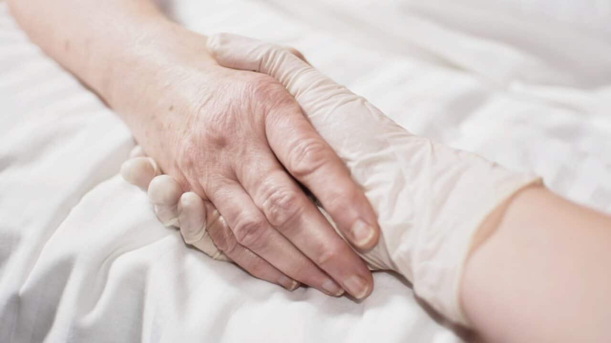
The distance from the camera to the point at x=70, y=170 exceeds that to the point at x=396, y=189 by 2.7 in.
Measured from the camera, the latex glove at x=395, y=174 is 17.5 in away.
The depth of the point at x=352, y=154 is 18.2 in.
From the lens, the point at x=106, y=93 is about 23.0 in away.
